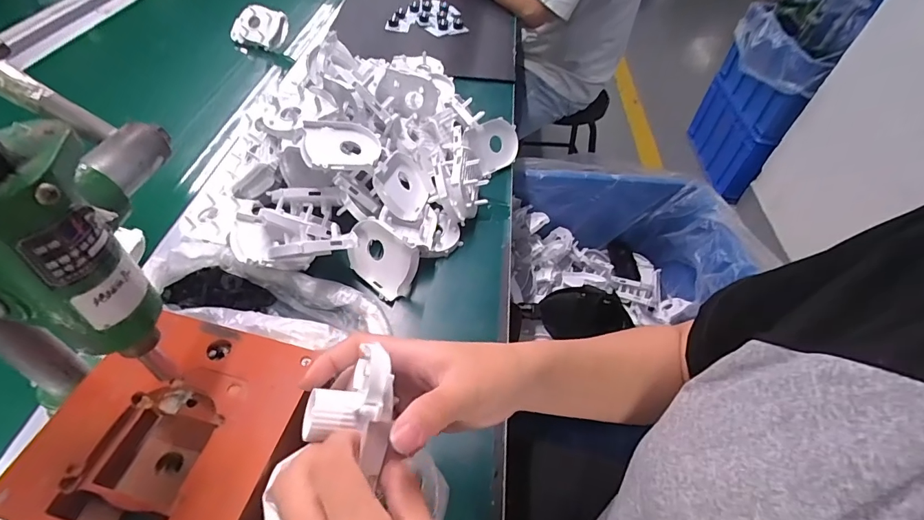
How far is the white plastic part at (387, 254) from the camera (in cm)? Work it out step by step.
Edge pixels: (352, 229), (415, 276)
Physical size ≈ 8.3 cm
Apparent size = sqrt((415 - 352)^2 + (276 - 229)^2) = 79 px
Focal length ≈ 440 px
Depth = focal length * physical size / apparent size = 440 * 8.3 / 79 = 46.2 cm
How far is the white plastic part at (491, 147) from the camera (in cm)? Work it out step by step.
Edge pixels: (485, 121), (505, 167)
Physical size ≈ 7.0 cm
Apparent size = sqrt((505 - 485)^2 + (167 - 121)^2) = 50 px
Depth = focal length * physical size / apparent size = 440 * 7.0 / 50 = 61.6 cm
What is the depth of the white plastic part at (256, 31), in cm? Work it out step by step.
Edge pixels: (233, 21), (287, 34)
Physical size ≈ 10.1 cm
Apparent size = sqrt((287 - 233)^2 + (34 - 21)^2) = 56 px
Depth = focal length * physical size / apparent size = 440 * 10.1 / 56 = 79.4 cm
